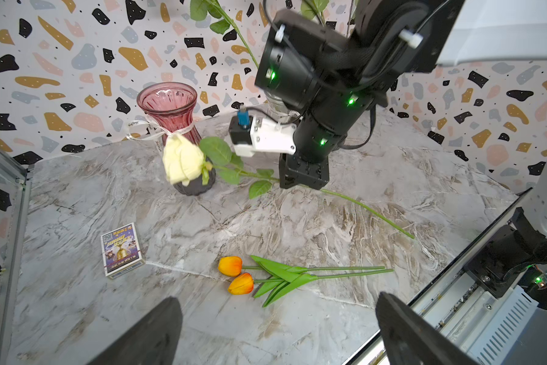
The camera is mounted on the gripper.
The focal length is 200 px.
**Question:** How far is the fingertip position from the orange tulip seen at (243,284)? Reply in plain English.
**Answer:** Right now, the orange tulip seen at (243,284) is 28.8 centimeters from the gripper tips.

